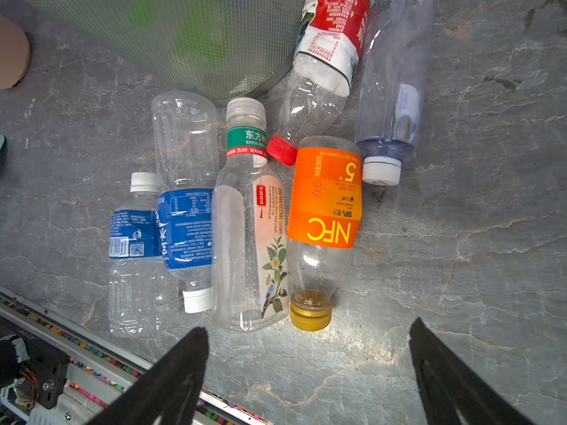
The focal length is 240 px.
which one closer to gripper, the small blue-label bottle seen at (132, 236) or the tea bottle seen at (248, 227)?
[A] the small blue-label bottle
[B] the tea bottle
B

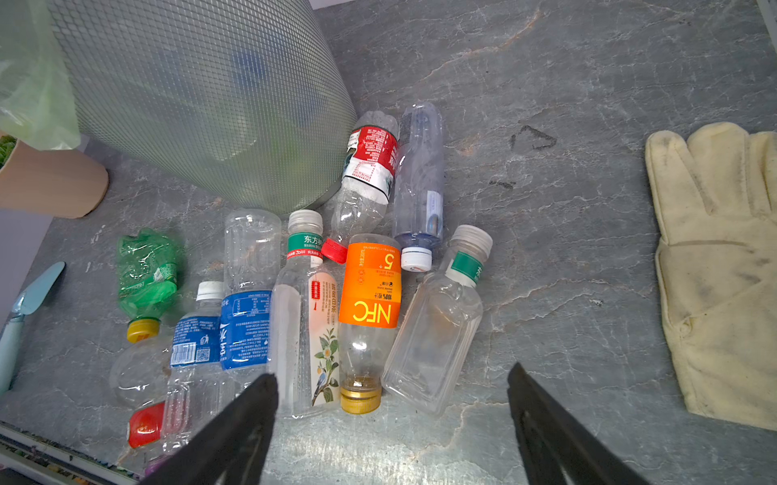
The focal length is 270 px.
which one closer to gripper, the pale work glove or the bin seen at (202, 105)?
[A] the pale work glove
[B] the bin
B

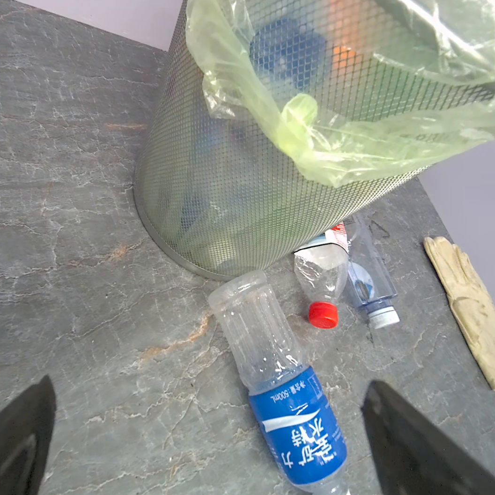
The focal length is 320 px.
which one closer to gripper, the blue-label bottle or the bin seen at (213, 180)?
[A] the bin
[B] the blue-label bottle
A

